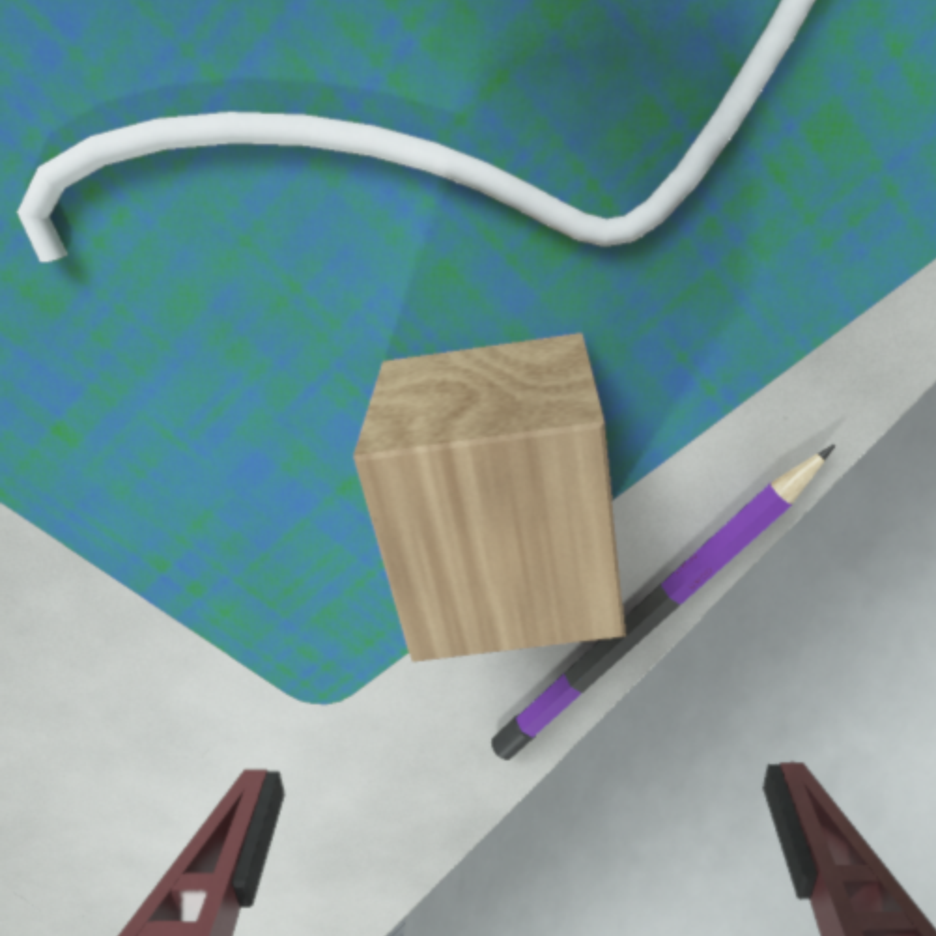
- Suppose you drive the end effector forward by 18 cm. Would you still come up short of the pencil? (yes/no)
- no
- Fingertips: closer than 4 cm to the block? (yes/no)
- no
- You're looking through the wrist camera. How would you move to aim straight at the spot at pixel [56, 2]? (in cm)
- left: 9.0 cm; up: 9.2 cm
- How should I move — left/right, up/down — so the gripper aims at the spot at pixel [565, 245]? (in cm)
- right: 1.0 cm; up: 4.4 cm
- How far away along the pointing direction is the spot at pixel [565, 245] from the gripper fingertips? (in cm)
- 11.0 cm
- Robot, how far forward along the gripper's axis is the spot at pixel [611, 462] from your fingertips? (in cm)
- 11.0 cm
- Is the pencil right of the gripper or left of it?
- right
